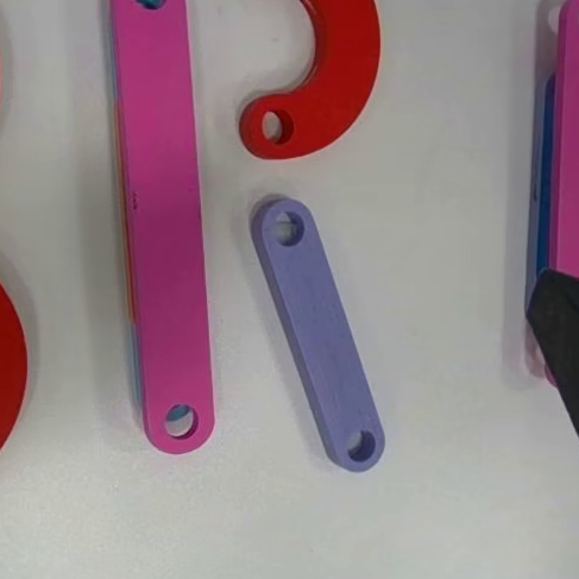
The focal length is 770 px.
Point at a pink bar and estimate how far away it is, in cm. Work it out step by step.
Location: (152, 51)
Edge pixels: (125, 206), (199, 201)
Apparent size = sqrt((199 - 125)^2 + (206 - 201)^2) = 74 px
Actual size: about 2.0 cm
Depth = focal length * actual size / apparent size = 770 * 2.0 / 74 = 20.8 cm
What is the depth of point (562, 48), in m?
0.25
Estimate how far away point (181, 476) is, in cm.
22.3
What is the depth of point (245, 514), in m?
0.23
